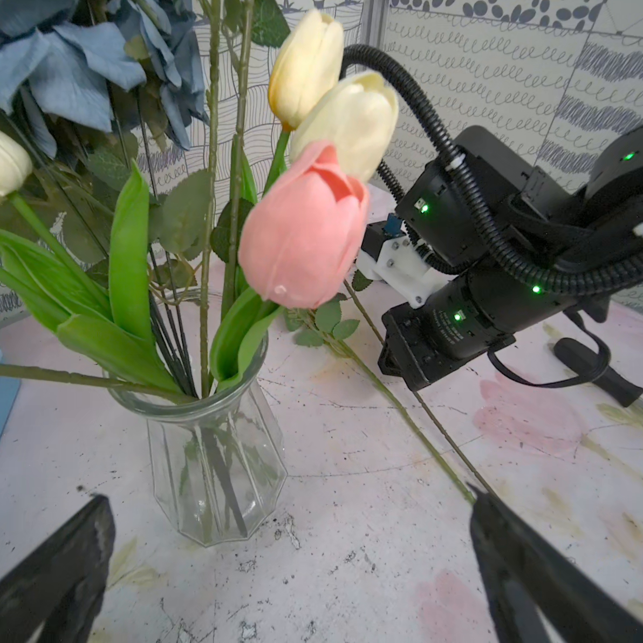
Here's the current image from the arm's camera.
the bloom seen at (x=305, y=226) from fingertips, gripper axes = 0.3 centimetres to the right; 6.5 centimetres up; 2.8 centimetres forward
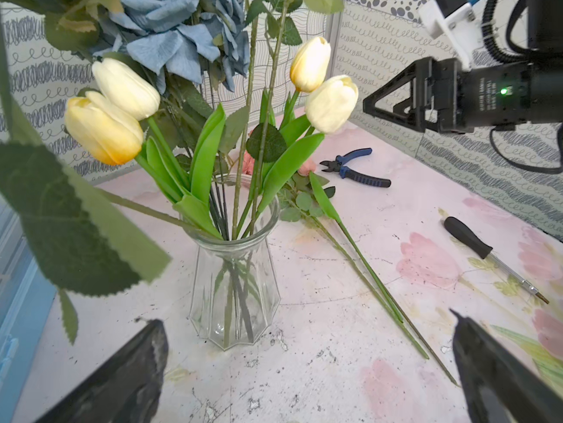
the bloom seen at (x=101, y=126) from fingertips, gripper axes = 12.2 centimetres to the left; 3.3 centimetres up; 10.0 centimetres forward
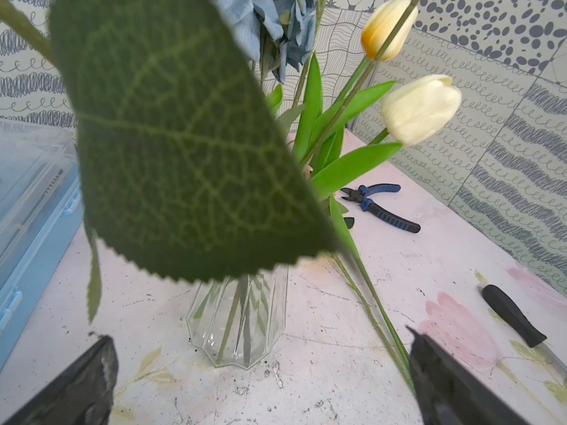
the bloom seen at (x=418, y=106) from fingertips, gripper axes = 9.2 centimetres to the right; 4.7 centimetres up; 11.6 centimetres forward
